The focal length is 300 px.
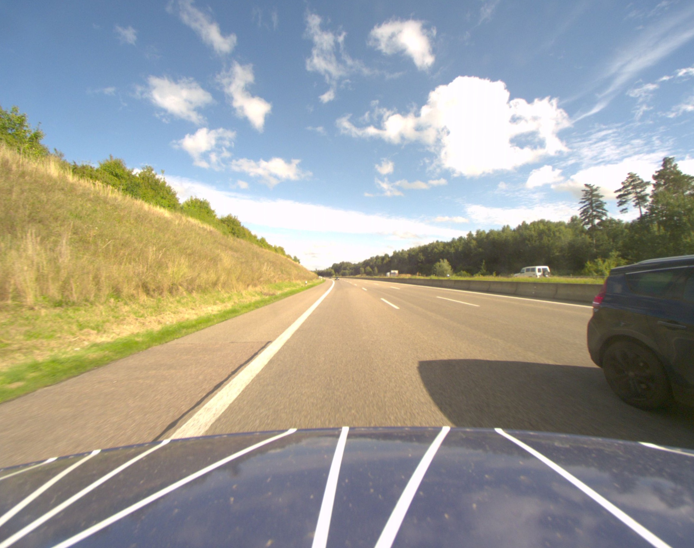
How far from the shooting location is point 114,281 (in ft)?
38.3

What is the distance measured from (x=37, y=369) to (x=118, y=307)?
5.80m

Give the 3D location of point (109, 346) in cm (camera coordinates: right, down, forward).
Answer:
(-594, 182, 738)

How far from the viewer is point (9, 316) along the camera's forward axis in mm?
7379

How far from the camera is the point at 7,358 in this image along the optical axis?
621 centimetres

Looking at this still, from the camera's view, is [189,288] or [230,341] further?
[189,288]

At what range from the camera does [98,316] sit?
9563 millimetres

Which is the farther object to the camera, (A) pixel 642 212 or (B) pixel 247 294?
(A) pixel 642 212

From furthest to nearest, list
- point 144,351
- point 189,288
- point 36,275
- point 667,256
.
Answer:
point 667,256 > point 189,288 > point 36,275 > point 144,351

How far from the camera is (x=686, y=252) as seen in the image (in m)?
48.2

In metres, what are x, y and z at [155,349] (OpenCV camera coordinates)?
(-4.57, 1.81, 7.05)

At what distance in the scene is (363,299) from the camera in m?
19.4

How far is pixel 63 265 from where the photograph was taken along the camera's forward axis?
32.1ft

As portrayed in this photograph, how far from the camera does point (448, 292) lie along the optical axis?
23.0 meters

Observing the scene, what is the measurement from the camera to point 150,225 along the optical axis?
2359 cm

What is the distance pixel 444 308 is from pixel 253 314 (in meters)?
8.73

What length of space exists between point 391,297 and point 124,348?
15481 mm

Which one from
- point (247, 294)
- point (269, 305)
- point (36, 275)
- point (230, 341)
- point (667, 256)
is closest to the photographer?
point (230, 341)

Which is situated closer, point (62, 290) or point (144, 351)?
point (144, 351)

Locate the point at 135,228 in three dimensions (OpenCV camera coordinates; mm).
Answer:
(-14936, -3158, 21016)

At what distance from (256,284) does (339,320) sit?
18.1 metres

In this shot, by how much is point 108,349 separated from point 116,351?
2.62ft

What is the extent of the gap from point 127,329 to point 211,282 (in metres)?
9.18
